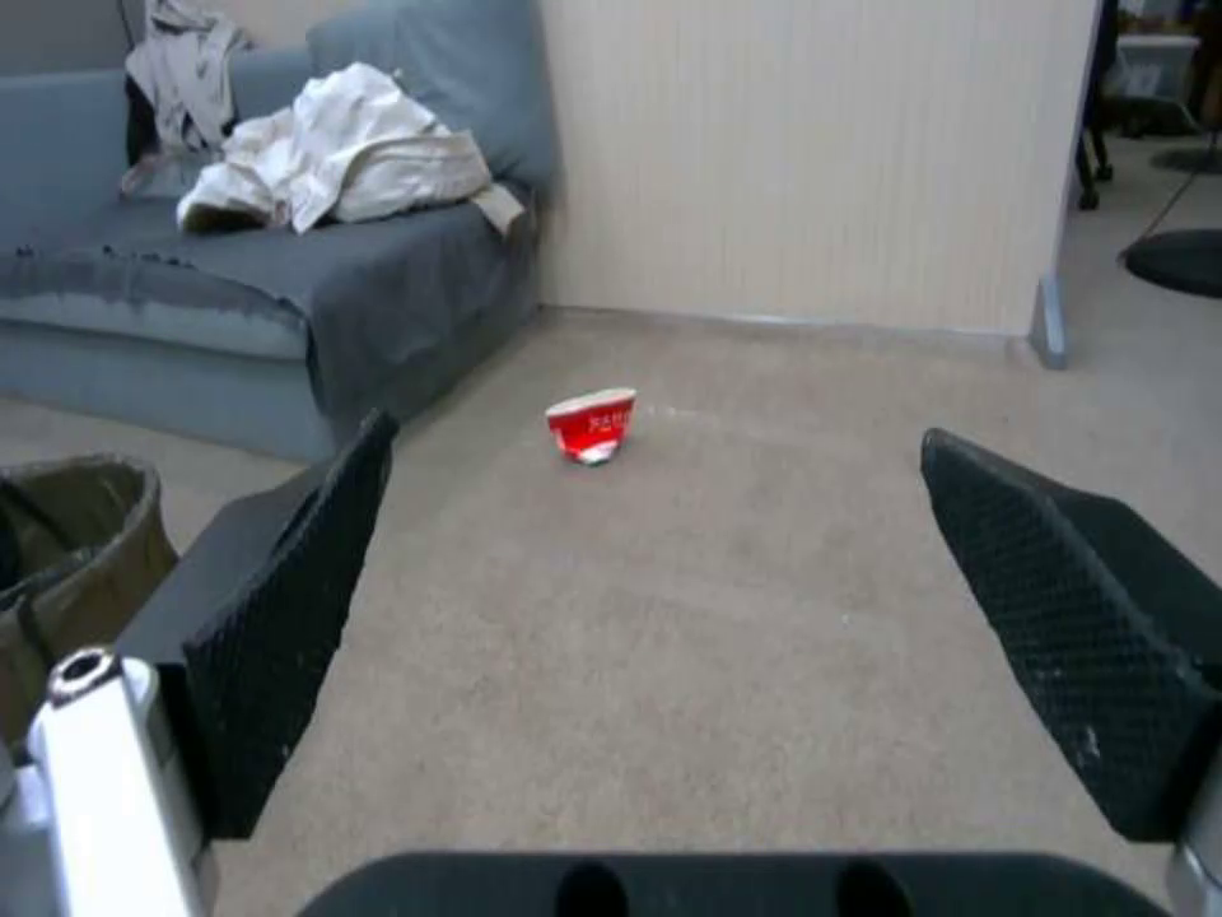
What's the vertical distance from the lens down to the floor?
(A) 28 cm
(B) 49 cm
B
